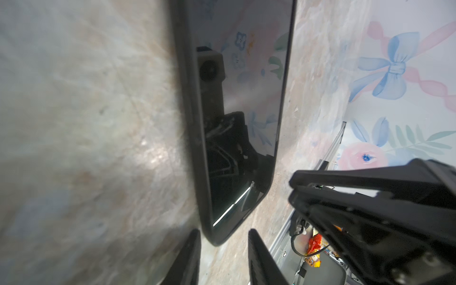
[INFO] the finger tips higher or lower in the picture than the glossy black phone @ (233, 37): lower
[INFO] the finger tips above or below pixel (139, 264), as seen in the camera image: above
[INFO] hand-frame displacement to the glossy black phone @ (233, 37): 0.5 cm right / 9.6 cm up / 1.7 cm forward
